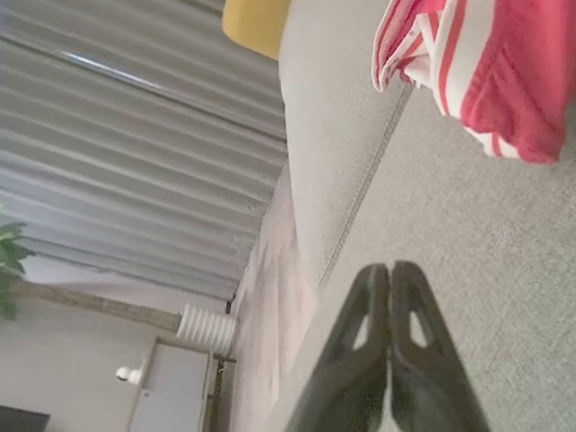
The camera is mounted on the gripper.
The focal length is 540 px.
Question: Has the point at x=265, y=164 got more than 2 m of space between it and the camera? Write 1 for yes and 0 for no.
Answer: 1

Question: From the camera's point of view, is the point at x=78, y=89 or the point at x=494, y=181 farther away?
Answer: point at x=78, y=89

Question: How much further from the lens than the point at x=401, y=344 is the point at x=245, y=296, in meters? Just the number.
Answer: 3.72

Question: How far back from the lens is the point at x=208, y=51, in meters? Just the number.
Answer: 3.72

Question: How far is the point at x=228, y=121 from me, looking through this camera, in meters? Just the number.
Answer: 3.91

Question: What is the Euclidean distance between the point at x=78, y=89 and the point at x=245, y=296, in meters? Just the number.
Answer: 1.74

